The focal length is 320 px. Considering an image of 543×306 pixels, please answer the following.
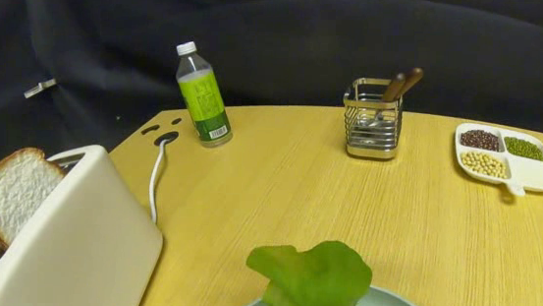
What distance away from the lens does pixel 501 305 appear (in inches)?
8.19

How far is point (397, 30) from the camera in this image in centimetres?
54.7

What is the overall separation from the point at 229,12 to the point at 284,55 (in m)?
0.17

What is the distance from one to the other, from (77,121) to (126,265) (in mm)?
830

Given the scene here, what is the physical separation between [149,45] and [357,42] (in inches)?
20.01

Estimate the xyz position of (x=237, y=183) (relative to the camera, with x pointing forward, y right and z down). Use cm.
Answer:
(48.0, -5.2, 5.1)

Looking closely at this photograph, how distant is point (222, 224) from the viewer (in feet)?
1.31

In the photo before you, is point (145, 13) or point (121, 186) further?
point (145, 13)

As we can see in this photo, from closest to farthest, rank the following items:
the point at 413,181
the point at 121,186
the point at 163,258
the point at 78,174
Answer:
the point at 78,174 → the point at 121,186 → the point at 163,258 → the point at 413,181

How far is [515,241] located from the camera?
0.892 feet

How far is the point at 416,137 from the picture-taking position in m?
0.52

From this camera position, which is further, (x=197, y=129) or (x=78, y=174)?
(x=197, y=129)

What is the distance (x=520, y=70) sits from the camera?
1.566 feet

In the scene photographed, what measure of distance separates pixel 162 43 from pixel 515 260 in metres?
0.85

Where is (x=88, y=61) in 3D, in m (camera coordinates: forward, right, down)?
(0.831, -0.550, -0.354)

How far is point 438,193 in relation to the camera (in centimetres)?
37.4

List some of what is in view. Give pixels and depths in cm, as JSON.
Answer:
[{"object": "counter", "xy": [461, 256], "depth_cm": 27.4}, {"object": "toaster", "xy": [64, 266], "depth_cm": 21.2}, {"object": "bottle", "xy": [202, 98], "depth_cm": 54.3}]

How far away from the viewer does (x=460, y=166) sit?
1.371 feet
